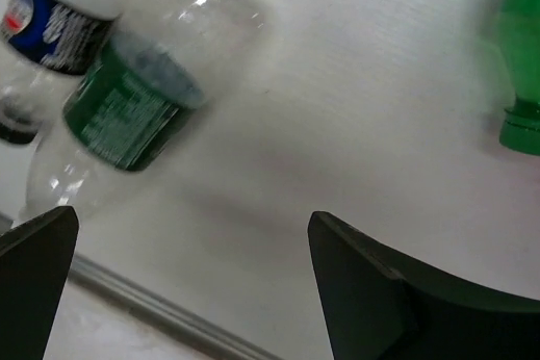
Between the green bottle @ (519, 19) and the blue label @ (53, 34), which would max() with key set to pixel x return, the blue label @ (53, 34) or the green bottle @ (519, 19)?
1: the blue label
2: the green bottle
2
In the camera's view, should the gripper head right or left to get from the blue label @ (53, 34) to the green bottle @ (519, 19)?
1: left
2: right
2
